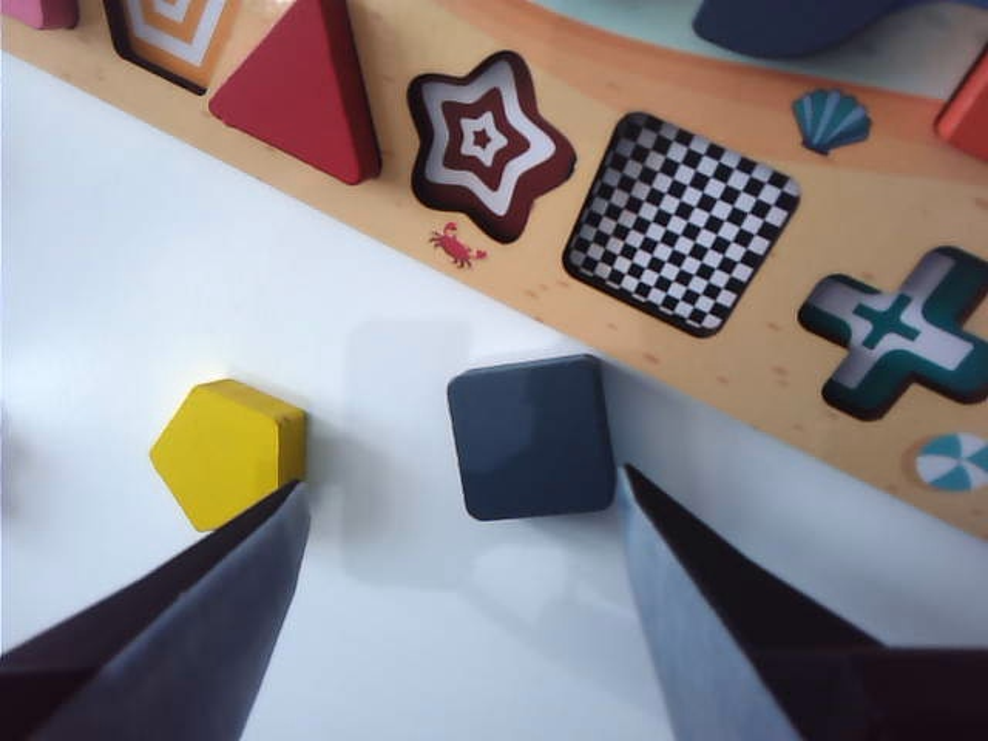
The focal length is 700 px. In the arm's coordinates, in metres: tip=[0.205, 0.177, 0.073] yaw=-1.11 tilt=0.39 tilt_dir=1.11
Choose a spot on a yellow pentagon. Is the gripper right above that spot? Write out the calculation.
Yellow pentagon: at (229, 453)
Going straight down, the gripper lands at: (477, 476)
Offset right in the image ≈ -0.058 m
Offset up in the image ≈ -0.002 m
Image right, in the arm's axes = (cos(yaw), sin(yaw)) = (cos(-1.11), sin(-1.11)) = (0.445, -0.896)
Image up, in the arm's axes = (-sin(yaw), cos(yaw)) = (0.896, 0.445)
Move = offset right · image right + offset up · image up = -0.058 · (0.445, -0.896) + (-0.002) · (0.896, 0.445) = (-0.028, 0.051) m
Target = tip + move = (0.205, 0.177) + (-0.028, 0.051) = (0.177, 0.228) m
Length of the move = √((-0.028)² + 0.051²) = 0.058 m
Lined up (within 0.02 m)? 0.058 ≥ 0.02, so no
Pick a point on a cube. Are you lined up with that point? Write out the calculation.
Cube: at (534, 437)
Going straight down, the gripper lands at: (477, 476)
Offset right in the image ≈ 0.013 m
Offset up in the image ≈ 0.010 m
Image right, in the arm's axes = (cos(yaw), sin(yaw)) = (cos(-1.11), sin(-1.11)) = (0.445, -0.896)
Image up, in the arm's axes = (-sin(yaw), cos(yaw)) = (0.896, 0.445)
Move = offset right · image right + offset up · image up = 0.013 · (0.445, -0.896) + 0.010 · (0.896, 0.445) = (0.015, -0.007) m
Target = tip + move = (0.205, 0.177) + (0.015, -0.007) = (0.220, 0.170) m
Length of the move = √(0.015² + (-0.007)²) = 0.017 m
Lined up (within 0.02 m)? 0.017 < 0.02, so yes
